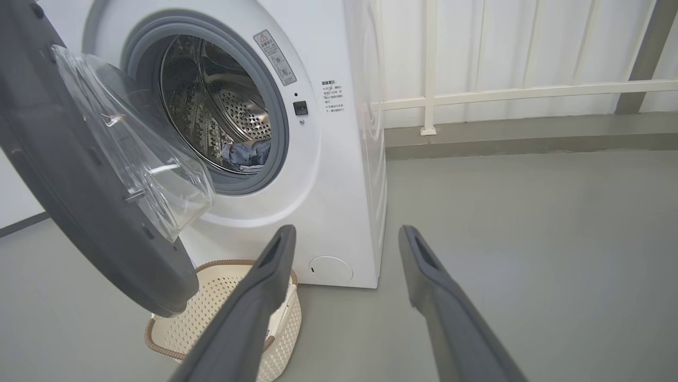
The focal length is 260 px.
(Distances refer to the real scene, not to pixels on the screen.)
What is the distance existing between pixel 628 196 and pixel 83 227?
1166 mm

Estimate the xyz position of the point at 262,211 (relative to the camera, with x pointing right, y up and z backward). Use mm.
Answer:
(-158, -44, -546)

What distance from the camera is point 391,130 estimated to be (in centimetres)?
121.6

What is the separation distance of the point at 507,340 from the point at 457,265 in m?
0.190

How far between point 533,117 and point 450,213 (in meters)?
0.702

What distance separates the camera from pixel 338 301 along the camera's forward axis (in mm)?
595

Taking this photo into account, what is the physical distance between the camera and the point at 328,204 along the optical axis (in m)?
0.477

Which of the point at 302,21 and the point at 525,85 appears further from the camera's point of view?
the point at 525,85

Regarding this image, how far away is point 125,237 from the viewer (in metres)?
0.208

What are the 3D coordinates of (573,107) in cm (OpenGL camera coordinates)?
(97.9, 34.4, -103.4)

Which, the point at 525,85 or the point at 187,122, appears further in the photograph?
the point at 525,85

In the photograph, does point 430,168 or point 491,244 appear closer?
point 491,244

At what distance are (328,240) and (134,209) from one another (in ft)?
1.151

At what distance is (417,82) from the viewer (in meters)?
1.052

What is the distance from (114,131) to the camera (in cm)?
26.0

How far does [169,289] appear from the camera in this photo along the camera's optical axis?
0.252 m

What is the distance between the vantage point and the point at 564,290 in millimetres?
520

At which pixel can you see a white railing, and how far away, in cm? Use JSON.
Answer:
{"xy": [503, 93], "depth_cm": 101.2}
